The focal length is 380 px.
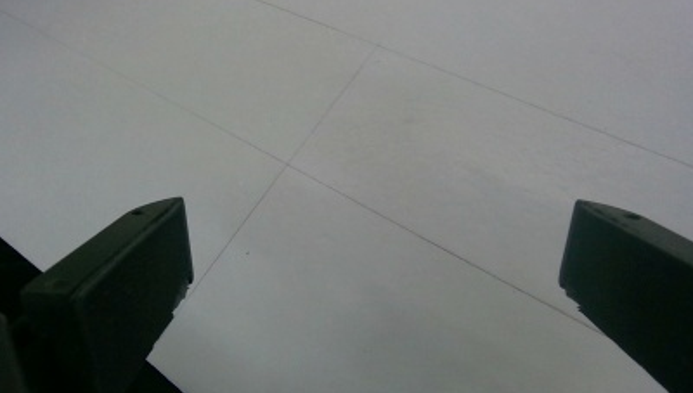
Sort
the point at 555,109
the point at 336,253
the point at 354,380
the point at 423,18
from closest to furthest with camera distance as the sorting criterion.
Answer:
1. the point at 354,380
2. the point at 336,253
3. the point at 555,109
4. the point at 423,18

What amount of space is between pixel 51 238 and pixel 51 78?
0.113 meters

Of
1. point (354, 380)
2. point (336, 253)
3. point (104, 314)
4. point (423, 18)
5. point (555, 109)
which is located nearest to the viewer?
point (104, 314)

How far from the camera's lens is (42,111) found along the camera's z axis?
22.4 centimetres

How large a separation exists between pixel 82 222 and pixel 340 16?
190 mm

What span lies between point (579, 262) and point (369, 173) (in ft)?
0.378

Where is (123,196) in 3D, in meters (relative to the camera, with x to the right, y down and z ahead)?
(-0.118, 0.000, 0.196)

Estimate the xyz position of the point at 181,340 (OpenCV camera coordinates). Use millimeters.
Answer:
(-73, 64, 165)

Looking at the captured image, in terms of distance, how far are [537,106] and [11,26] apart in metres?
0.349

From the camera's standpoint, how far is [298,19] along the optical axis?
0.238 m

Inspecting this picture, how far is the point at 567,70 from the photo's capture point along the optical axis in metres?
0.206

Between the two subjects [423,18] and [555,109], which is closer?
[555,109]

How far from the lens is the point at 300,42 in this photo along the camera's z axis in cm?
23.0

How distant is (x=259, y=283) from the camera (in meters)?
0.173

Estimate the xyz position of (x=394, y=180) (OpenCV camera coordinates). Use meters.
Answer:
(0.023, -0.008, 0.188)

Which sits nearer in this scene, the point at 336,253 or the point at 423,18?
the point at 336,253

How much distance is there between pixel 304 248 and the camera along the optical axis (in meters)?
0.177

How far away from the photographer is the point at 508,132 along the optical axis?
193 mm

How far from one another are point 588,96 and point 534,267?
100 millimetres

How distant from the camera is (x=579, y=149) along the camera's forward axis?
186 mm

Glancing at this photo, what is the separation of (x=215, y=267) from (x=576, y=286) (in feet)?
0.480

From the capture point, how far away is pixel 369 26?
230mm
